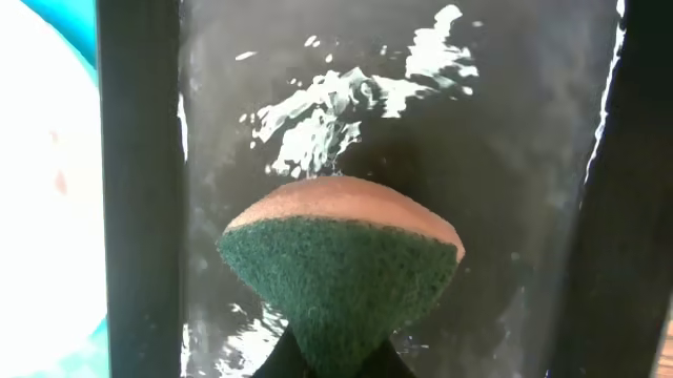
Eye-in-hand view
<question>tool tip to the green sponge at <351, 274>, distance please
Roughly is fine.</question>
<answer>Distance from the claw tips to the green sponge at <351, 274> is estimated at 1 inch.</answer>
